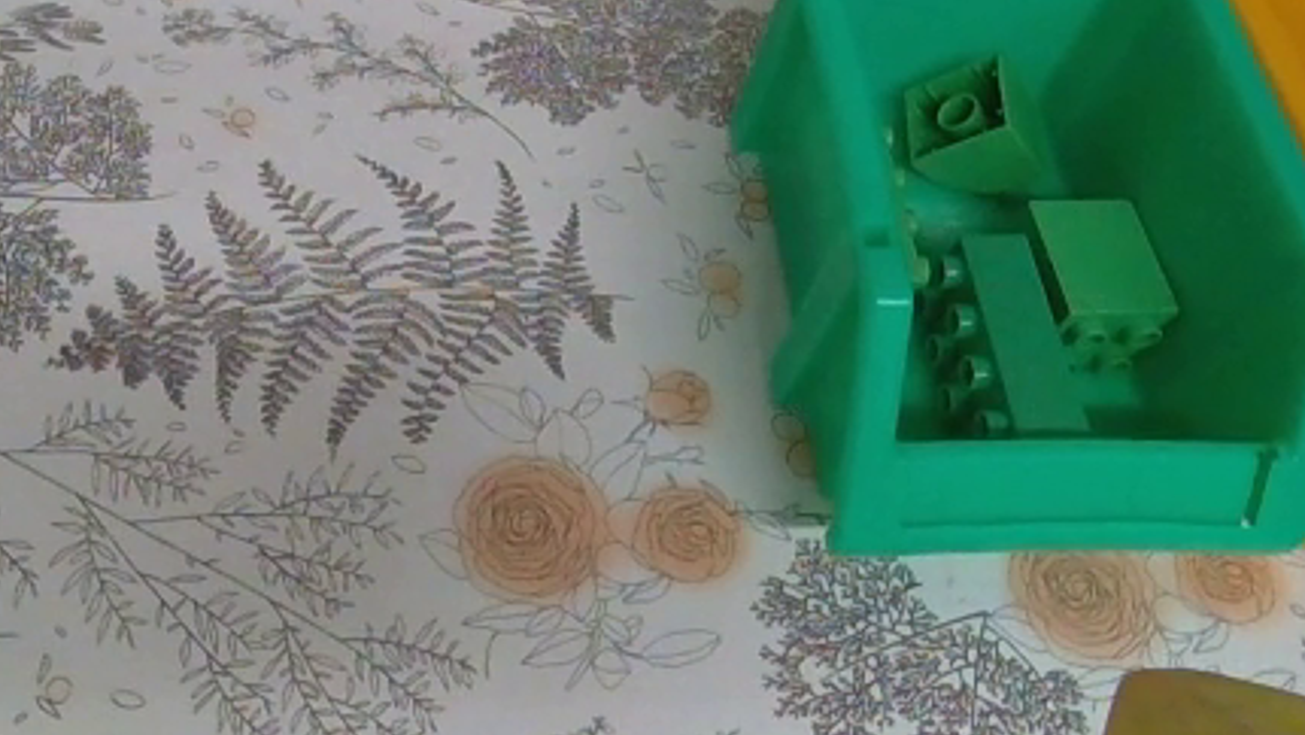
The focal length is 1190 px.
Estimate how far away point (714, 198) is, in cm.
37.2
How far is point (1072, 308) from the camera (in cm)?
31.8
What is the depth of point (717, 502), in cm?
31.8
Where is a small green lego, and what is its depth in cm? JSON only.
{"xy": [1115, 305], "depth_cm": 31.9}
